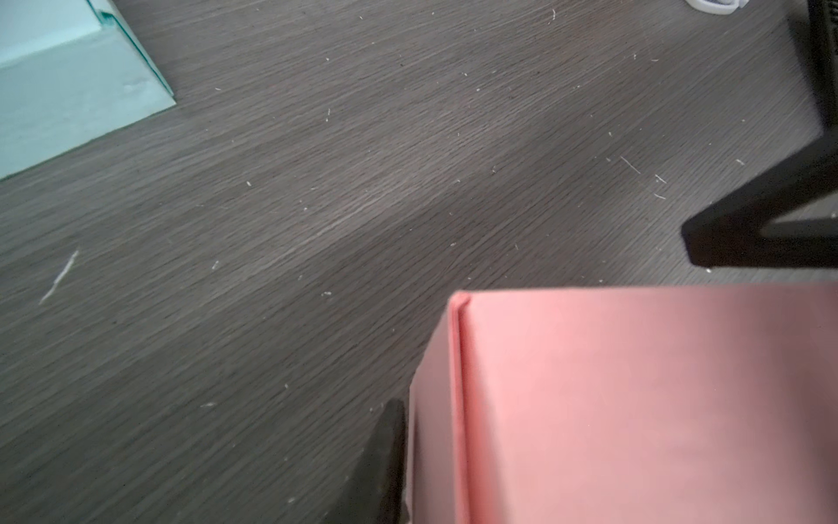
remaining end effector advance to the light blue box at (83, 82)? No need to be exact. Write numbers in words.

nine centimetres

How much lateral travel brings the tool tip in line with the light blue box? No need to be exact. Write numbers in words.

left sixteen centimetres

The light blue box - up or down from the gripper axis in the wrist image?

up

